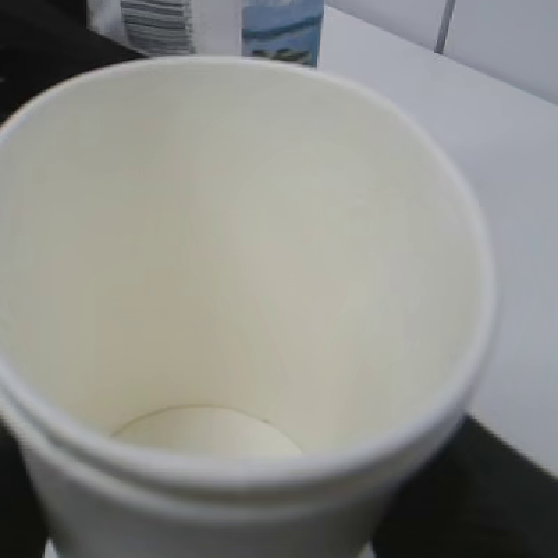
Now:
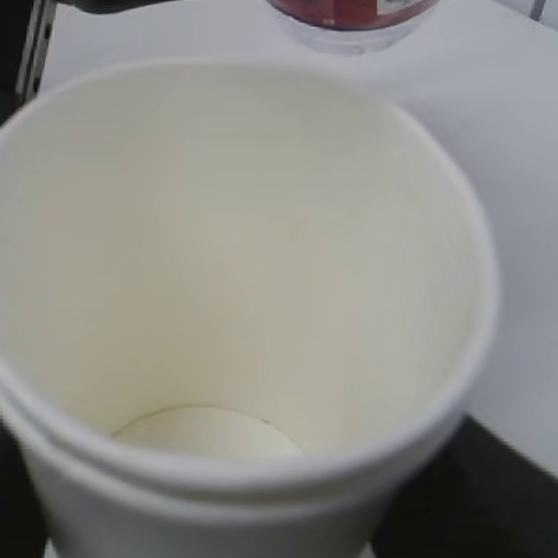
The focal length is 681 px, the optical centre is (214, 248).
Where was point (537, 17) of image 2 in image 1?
[441, 51]
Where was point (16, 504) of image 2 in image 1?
on the gripper
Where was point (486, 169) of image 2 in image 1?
hidden
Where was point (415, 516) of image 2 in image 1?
on the gripper
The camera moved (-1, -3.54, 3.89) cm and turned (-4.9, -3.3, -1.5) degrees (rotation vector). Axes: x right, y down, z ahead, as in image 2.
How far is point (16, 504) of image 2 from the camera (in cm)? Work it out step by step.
In image 1: it moves with the camera, so can't triangulate
Estimated depth ≈ 9.0 cm
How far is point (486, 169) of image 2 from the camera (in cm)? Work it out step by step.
In image 1: hidden, so can't triangulate
Estimated depth ≈ 31.3 cm
